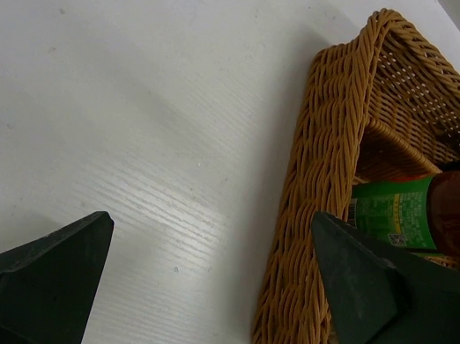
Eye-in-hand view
**What's the distance from the claw tips to the wicker tray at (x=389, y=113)? (in mm) Number only.**
265

**Relative to my gripper, is the bottle on the left or the right?**
right

**How far forward until the jaws are level with the bottle? (in mm) Number only.**
26

